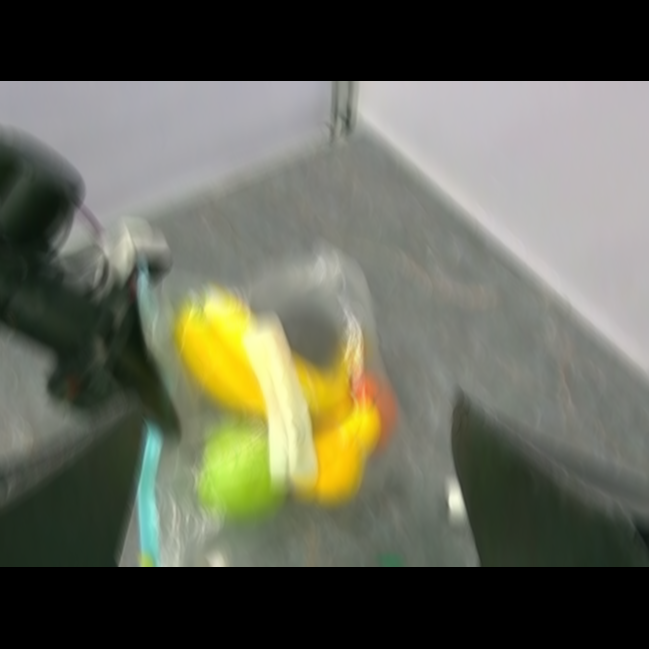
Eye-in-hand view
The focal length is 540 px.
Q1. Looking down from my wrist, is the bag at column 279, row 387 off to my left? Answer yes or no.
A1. Yes

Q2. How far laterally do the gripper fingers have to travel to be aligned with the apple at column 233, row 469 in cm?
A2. 5.1 left

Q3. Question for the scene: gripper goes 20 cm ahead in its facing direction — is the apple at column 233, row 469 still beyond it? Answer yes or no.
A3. No

